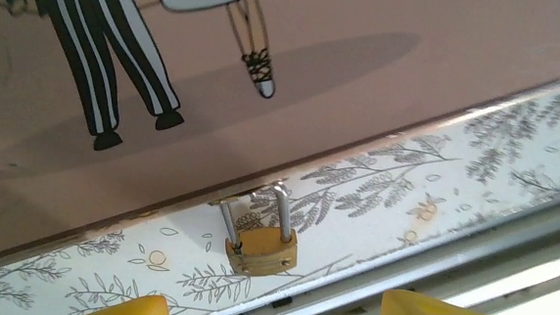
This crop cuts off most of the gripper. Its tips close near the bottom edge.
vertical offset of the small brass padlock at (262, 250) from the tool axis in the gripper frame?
2.8 centimetres down.
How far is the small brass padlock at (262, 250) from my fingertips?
Roughly 6.8 centimetres.
